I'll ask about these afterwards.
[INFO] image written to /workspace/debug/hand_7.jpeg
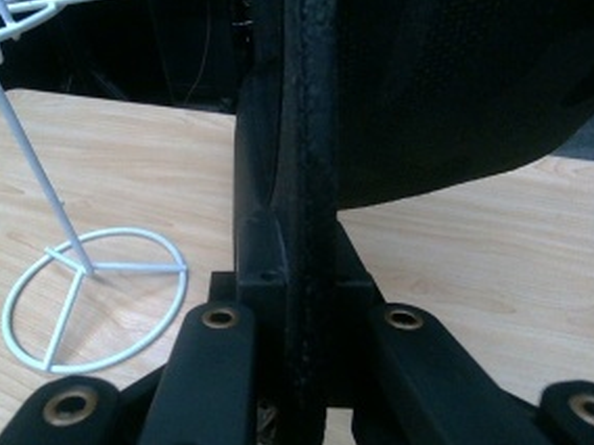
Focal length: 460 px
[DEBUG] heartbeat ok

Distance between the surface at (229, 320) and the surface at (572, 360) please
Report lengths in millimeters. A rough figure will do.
~275 mm
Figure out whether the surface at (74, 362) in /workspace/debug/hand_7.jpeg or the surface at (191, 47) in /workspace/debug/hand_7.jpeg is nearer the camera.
The surface at (74, 362) in /workspace/debug/hand_7.jpeg
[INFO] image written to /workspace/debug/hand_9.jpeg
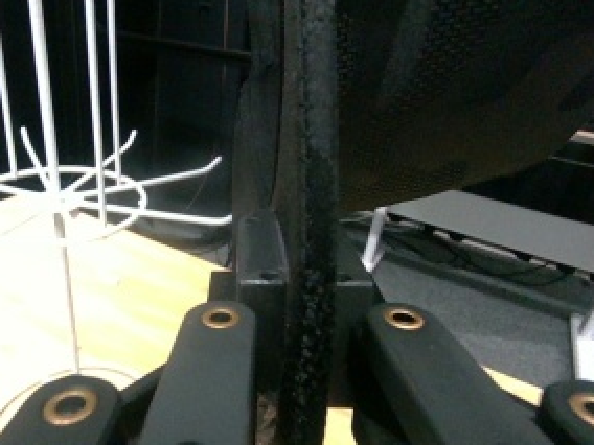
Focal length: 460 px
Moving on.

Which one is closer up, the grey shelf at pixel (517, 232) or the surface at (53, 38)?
The surface at (53, 38)
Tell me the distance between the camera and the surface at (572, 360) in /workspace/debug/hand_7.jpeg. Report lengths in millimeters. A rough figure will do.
~282 mm
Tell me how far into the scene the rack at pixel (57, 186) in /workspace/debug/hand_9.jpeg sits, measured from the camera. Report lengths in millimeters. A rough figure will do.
~244 mm
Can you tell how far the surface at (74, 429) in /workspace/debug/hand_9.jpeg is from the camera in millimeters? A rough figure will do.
~51 mm
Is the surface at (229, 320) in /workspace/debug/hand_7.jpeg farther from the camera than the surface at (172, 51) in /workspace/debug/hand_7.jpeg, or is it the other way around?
The surface at (172, 51) in /workspace/debug/hand_7.jpeg
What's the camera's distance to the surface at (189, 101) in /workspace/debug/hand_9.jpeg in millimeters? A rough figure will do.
~1617 mm
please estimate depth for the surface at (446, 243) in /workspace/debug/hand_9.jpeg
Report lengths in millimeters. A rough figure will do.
~2226 mm
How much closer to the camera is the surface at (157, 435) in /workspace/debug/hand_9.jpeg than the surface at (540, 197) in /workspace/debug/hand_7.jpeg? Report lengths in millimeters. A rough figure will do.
344 mm
